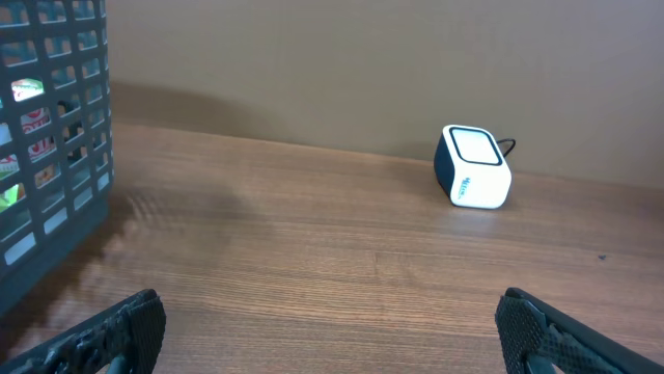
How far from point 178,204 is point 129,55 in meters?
0.314

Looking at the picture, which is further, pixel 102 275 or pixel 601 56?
pixel 601 56

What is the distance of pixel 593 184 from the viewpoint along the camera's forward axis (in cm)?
65.6

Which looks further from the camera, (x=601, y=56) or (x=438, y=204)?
(x=601, y=56)

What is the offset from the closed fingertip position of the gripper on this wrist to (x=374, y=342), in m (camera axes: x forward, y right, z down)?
(0.192, 0.037, 0.098)

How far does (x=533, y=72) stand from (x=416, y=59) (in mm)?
201

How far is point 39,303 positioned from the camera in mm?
274

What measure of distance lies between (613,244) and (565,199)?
0.387 feet

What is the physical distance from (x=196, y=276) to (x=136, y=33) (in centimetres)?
43.8

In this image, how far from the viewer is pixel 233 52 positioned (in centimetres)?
55.2

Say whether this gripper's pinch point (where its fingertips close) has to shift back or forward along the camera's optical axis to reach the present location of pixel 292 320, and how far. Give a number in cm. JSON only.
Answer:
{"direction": "forward", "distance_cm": 19.9}

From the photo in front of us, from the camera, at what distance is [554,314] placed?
7.5 centimetres

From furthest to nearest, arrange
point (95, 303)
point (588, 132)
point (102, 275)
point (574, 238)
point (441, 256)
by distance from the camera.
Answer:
point (588, 132)
point (574, 238)
point (441, 256)
point (102, 275)
point (95, 303)

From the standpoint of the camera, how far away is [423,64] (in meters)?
0.559

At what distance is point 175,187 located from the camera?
1.472 feet

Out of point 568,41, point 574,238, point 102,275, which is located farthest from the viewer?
point 568,41

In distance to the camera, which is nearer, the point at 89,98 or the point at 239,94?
the point at 89,98

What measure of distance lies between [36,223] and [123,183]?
18.3 centimetres

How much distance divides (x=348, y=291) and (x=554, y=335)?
272 millimetres

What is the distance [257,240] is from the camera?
380mm

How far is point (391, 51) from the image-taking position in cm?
54.9

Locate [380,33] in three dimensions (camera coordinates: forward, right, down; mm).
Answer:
(535, 76, -245)

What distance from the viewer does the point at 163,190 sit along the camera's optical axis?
437 mm

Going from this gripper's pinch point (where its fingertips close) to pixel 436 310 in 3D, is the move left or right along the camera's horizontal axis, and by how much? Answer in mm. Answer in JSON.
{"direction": "right", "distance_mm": 102}

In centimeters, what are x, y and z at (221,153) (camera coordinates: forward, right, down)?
(55.1, -18.2, -5.6)

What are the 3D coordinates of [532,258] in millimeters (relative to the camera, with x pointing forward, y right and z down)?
(421, 253, 89)

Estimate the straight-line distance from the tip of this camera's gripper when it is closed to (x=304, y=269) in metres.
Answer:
0.262
